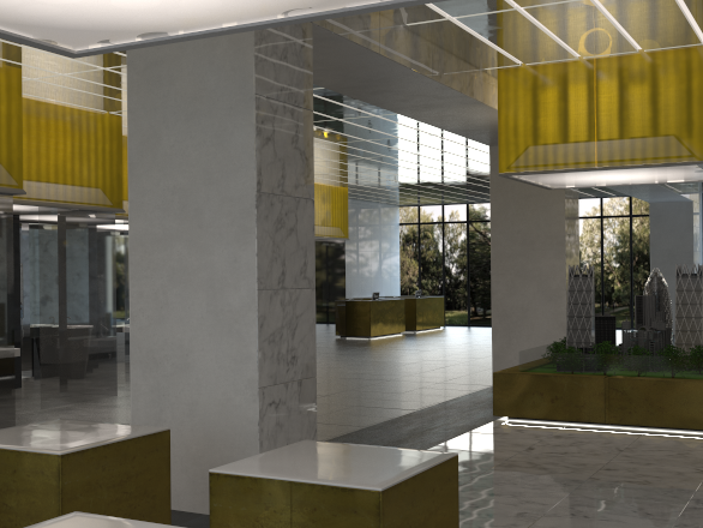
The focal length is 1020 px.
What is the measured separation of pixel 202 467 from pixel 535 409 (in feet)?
27.4

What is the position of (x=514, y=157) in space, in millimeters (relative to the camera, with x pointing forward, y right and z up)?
(17470, 2610, 1743)

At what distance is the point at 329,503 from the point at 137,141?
5.65m

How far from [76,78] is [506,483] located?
31.9 feet

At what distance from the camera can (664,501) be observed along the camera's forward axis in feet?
39.0

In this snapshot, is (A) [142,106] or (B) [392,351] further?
(B) [392,351]

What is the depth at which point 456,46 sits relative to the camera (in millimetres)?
15692

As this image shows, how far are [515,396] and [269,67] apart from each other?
8983 millimetres

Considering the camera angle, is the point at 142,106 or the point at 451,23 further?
the point at 451,23

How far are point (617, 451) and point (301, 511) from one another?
926 cm

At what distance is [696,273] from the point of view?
1922 cm

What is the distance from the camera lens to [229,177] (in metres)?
10.6

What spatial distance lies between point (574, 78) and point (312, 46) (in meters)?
6.70

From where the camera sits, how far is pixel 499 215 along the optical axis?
2363 centimetres

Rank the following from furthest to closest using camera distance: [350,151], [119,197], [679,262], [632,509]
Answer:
[679,262]
[350,151]
[119,197]
[632,509]

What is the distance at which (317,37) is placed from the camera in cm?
1243

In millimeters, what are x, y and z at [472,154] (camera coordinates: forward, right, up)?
(29860, 3317, 3100)

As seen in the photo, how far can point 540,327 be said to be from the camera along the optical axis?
2326 centimetres

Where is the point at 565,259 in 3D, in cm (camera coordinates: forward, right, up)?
(2306, 452, 9)

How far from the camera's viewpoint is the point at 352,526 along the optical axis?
6.64 metres

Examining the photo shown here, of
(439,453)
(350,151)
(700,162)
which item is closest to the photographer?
(439,453)

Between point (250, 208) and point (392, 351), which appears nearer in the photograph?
point (250, 208)

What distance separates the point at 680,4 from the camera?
45.9 ft
